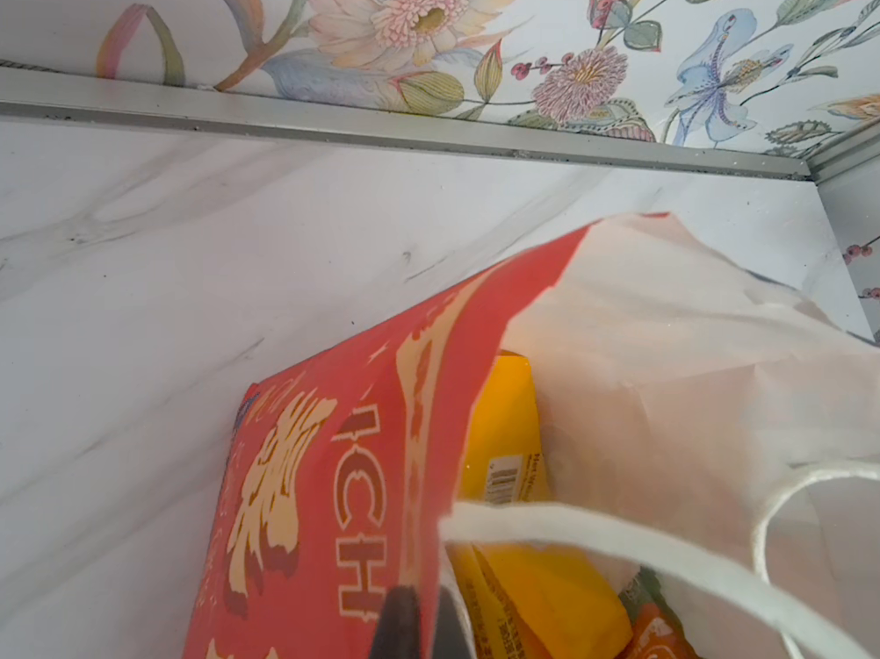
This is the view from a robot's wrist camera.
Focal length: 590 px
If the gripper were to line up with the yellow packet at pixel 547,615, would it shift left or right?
The yellow packet at pixel 547,615? right.
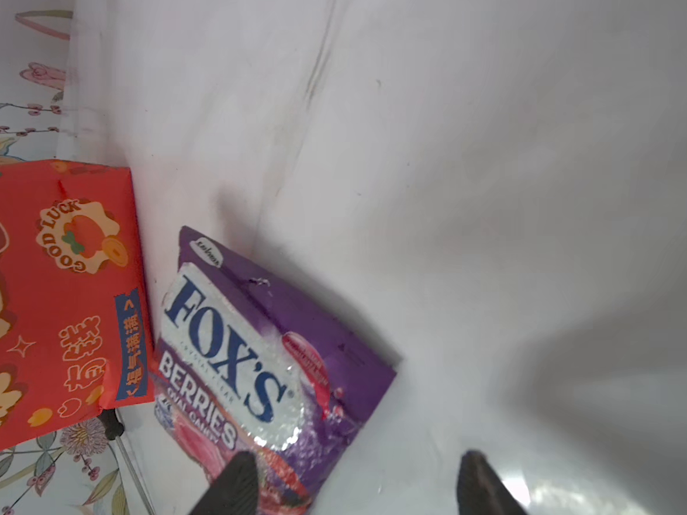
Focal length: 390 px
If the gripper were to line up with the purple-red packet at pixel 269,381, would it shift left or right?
The purple-red packet at pixel 269,381? left.
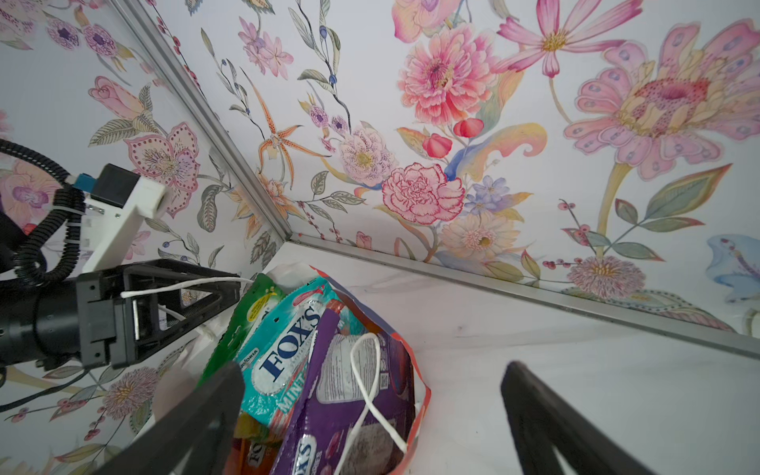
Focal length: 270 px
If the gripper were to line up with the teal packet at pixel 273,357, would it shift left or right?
The teal packet at pixel 273,357? left.
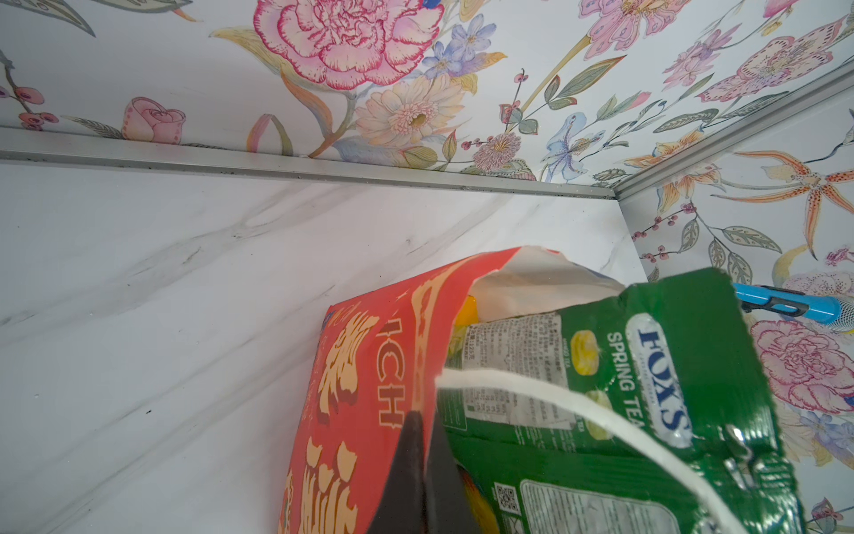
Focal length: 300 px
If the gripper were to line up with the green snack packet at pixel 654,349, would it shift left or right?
The green snack packet at pixel 654,349? right.
